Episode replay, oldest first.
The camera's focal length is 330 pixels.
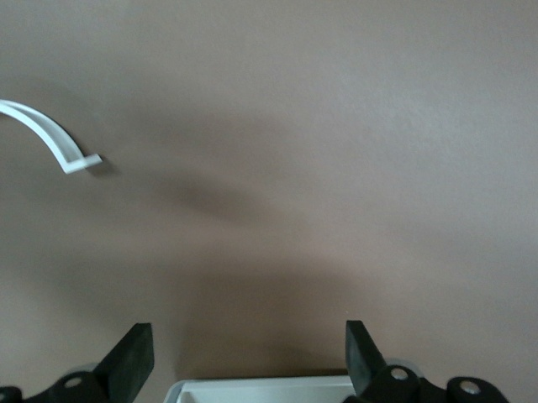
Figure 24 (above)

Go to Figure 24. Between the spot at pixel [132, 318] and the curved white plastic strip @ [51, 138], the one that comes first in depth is the curved white plastic strip @ [51, 138].
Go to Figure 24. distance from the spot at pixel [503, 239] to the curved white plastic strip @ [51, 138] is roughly 0.450 m
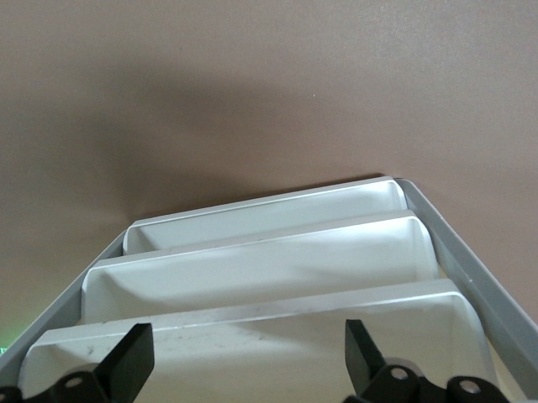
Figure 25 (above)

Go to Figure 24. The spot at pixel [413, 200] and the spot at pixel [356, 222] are 0.060 m apart.
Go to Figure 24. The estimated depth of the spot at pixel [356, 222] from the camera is 0.333 m.
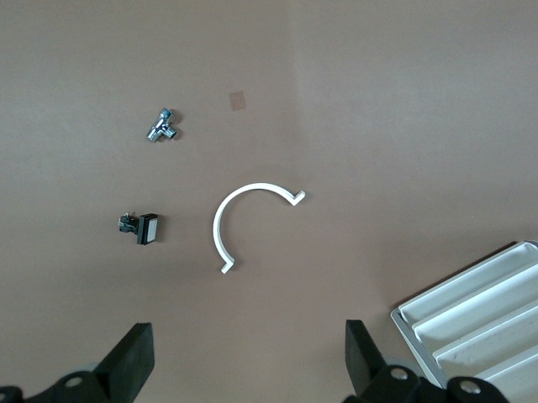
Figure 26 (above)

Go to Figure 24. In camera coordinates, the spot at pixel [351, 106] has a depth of 0.301 m.
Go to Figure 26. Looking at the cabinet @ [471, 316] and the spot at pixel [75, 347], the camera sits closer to the cabinet @ [471, 316].
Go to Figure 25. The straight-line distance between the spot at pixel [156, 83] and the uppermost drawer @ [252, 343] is 0.221 m.
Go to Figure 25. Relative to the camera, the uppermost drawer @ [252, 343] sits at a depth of 0.178 m.
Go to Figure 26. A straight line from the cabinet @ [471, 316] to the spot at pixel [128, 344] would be 0.538 m long.
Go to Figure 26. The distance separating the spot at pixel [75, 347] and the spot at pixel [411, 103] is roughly 0.754 m.
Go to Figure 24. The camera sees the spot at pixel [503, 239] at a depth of 0.332 m.
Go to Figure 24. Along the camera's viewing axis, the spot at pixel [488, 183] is 0.317 m out.
